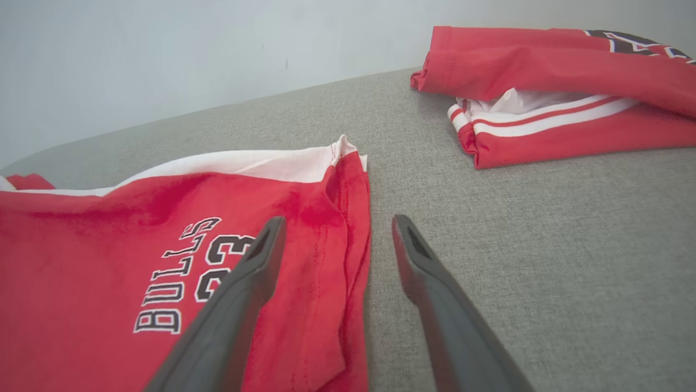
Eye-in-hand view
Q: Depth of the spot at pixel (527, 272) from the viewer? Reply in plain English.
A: The estimated depth of the spot at pixel (527, 272) from the camera is 130 mm.
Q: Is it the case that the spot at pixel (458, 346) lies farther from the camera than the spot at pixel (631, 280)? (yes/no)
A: No
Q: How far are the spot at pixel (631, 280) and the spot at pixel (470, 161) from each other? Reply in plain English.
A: The distance from the spot at pixel (631, 280) to the spot at pixel (470, 161) is 105 mm.
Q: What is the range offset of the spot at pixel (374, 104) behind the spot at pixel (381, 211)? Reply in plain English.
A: Compared with the spot at pixel (381, 211), the spot at pixel (374, 104) is farther from the lens by 103 mm.
